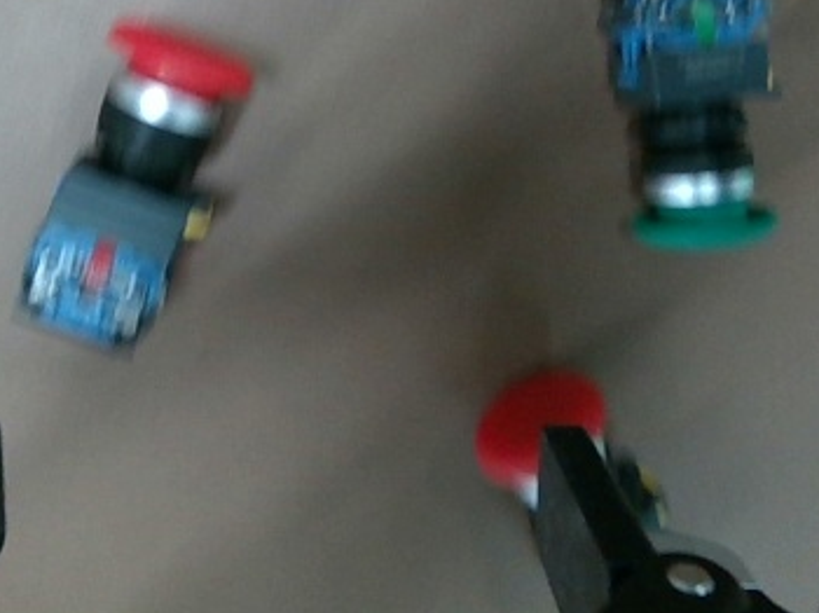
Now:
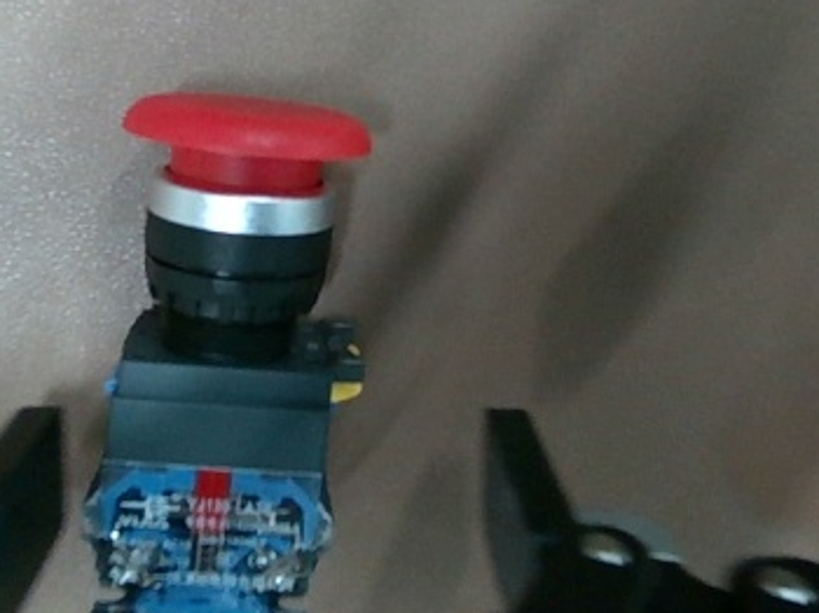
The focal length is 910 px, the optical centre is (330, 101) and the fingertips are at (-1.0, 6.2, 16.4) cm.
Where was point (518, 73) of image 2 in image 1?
[366, 68]
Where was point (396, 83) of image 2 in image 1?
[288, 53]
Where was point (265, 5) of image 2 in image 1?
out of view
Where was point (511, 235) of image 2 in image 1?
[332, 169]
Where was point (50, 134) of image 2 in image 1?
[60, 25]
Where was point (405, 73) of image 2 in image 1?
[296, 49]
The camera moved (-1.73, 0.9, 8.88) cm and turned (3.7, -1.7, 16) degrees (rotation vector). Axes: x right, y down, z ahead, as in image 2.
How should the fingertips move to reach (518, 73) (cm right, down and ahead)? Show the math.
In image 1: (366, 68)
Lens distortion: small
Without the rotation = (366, 68) rotated by (-3.7, 1.7, -16) degrees = (390, 114)
Parallax in x = 390 - 518 = -128 px
Pixels from centre = 390 - 330 = 60 px
Depth = (focal length * move right - pixels from centre * move ahead) / parallax = (910 * (-1.73) - 60 * 8.88) / (-128) = (-1574.3 - 532.8) / (-128) = -2107.1 / (-128) = 16.5 cm
Right of the camera = (x - centre x) * depth / focal length = (518 - 330) * 16.5 / 910 = 3.4 cm
Down from the camera = (y - centre y) * depth / focal length = (73 - 101) * 16.5 / 910 = -0.5 cm
Offset = (right, down, depth) - fingertips = (3.4, -0.5, 16.5) - (-1.0, 6.2, 16.4) = (4.4, -6.7, 0.1) cm
Between the fingers? no
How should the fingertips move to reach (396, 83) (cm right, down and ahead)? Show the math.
In image 1: (288, 53)
Lens distortion: small
Without the rotation = (288, 53) rotated by (-3.7, 1.7, -16) degrees = (311, 121)
Parallax in x = 311 - 396 = -85 px
Pixels from centre = 311 - 330 = -19 px
Depth = (focal length * move right - pixels from centre * move ahead) / parallax = (910 * (-1.73) - (-19) * 8.88) / (-85) = (-1574.3 - (-168.72)) / (-85) = -1405.58 / (-85) = 16.5 cm
Right of the camera = (x - centre x) * depth / focal length = (396 - 330) * 16.5 / 910 = 1.2 cm
Down from the camera = (y - centre y) * depth / focal length = (83 - 101) * 16.5 / 910 = -0.3 cm
Offset = (right, down, depth) - fingertips = (1.2, -0.3, 16.5) - (-1.0, 6.2, 16.4) = (2.2, -6.5, 0.1) cm
Between the fingers? no
